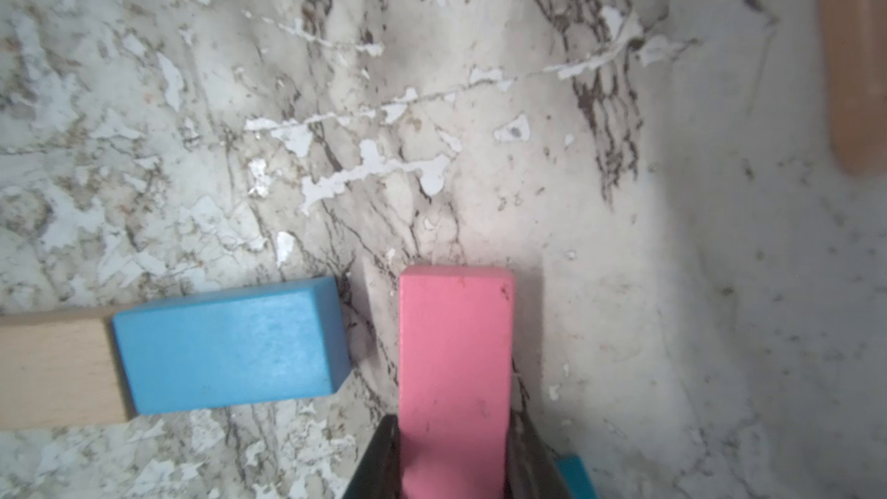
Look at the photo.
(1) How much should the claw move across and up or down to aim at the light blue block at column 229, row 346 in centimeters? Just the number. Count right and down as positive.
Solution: -5.8, -2.7
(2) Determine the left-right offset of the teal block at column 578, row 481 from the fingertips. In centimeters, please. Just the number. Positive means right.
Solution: 3.8
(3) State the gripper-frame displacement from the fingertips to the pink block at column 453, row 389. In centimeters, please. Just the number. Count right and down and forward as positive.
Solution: 0.2, -2.2, -0.4
